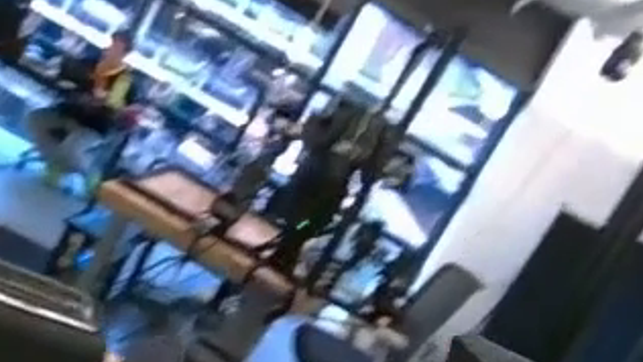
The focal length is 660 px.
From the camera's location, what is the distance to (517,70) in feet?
15.675

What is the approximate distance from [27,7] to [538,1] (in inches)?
130.49

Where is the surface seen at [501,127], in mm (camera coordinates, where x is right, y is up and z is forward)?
(1191, 346, 4605)

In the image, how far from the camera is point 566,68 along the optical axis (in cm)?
449.7

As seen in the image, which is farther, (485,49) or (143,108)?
(485,49)

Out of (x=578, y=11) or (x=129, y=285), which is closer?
(x=129, y=285)

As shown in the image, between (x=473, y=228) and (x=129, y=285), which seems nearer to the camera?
(x=129, y=285)

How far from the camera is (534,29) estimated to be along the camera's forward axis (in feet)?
15.703

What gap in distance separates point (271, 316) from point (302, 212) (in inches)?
8.48

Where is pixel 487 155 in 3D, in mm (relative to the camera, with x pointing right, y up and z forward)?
(1098, 157, 4586)

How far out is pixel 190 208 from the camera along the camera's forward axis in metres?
2.178

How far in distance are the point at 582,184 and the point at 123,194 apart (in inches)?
134.58

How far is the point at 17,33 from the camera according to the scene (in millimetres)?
3828

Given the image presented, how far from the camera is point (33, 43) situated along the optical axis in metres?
3.939

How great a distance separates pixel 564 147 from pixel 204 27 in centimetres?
245.5

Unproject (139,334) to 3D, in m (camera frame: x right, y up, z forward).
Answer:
(-0.766, -0.644, 2.662)

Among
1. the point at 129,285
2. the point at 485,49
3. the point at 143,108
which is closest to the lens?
the point at 129,285

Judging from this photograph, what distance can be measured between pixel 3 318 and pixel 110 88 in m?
3.710

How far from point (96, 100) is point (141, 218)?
2.247 meters

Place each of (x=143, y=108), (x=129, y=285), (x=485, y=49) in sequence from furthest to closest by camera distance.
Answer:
(x=485, y=49)
(x=143, y=108)
(x=129, y=285)

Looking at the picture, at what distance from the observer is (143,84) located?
13.739ft

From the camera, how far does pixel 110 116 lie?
4001mm

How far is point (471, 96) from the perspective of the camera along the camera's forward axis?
4.567 meters
